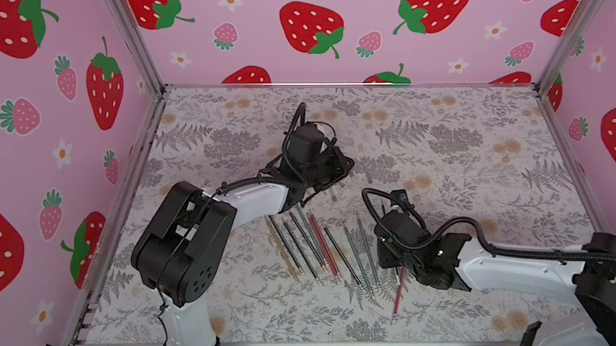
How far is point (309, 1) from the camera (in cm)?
105.7
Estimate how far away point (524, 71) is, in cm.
124.5
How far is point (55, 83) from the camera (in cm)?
82.1
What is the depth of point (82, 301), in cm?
88.6
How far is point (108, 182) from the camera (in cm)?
101.9
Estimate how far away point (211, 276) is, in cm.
52.4
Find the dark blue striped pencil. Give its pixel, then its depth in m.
(284, 222), 0.962 m
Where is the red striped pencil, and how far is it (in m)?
(334, 264), 0.889 m
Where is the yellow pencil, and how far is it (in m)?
(272, 228), 0.947 m
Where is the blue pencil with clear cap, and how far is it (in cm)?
(319, 250), 91.2 cm
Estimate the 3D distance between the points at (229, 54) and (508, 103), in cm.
83.5
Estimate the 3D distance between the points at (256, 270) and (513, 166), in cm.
69.5
